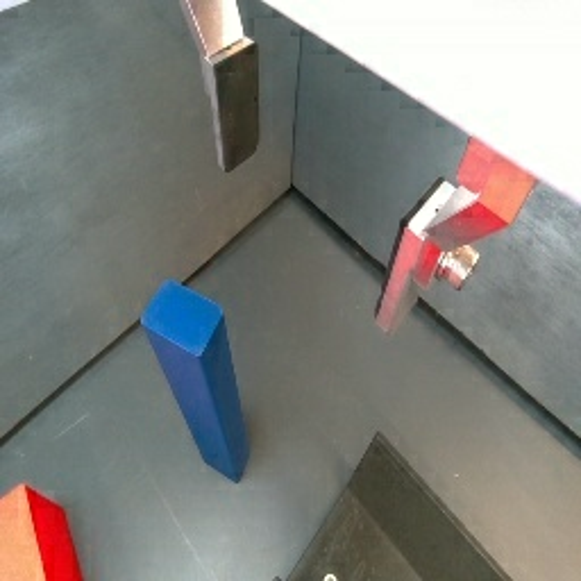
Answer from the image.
Range to the spot at 371,543? I need it in millimeters. -> roughly 245 millimeters
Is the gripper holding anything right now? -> No, its fingers are apart with nothing between them.
Report the depth value at point 257,382. I need it in millimeters. -> roughly 309 millimeters
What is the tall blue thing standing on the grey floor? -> A blue rectangular block
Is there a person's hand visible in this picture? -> No, there is no hand in view.
between point 175,198 and point 361,550 which is further from camera -> point 175,198
